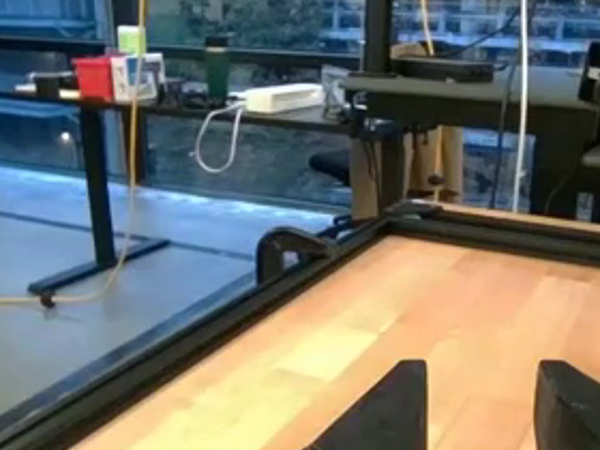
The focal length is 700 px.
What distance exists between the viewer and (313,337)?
1.812 feet

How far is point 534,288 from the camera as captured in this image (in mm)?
649

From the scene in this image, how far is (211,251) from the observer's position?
3.34 metres

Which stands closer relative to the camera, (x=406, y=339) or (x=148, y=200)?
(x=406, y=339)

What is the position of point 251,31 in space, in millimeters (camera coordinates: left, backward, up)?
(234, -3800, 1016)

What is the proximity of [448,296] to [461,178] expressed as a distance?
202.6 centimetres

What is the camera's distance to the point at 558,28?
290.7cm

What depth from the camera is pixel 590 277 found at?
68.0cm

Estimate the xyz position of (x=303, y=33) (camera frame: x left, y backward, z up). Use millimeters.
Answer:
(-34, -3681, 985)

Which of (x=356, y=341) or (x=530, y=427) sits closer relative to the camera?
(x=530, y=427)

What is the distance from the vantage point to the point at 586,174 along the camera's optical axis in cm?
99.1

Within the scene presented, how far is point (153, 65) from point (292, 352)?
2141 millimetres

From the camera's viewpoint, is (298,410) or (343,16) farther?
(343,16)

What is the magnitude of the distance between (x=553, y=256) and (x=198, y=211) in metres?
3.34

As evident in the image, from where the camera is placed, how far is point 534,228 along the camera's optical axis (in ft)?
2.54

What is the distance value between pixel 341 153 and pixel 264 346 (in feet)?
8.73

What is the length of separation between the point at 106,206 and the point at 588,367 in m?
2.80

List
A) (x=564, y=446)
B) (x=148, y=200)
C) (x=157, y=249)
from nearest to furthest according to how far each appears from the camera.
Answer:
1. (x=564, y=446)
2. (x=157, y=249)
3. (x=148, y=200)

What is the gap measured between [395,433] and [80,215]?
3987mm

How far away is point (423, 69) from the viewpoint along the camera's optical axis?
1.20 meters

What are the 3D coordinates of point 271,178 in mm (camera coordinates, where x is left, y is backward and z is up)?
(137, -3779, 240)

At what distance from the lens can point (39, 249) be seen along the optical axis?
336.6 cm

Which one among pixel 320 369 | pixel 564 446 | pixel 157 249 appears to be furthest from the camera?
pixel 157 249
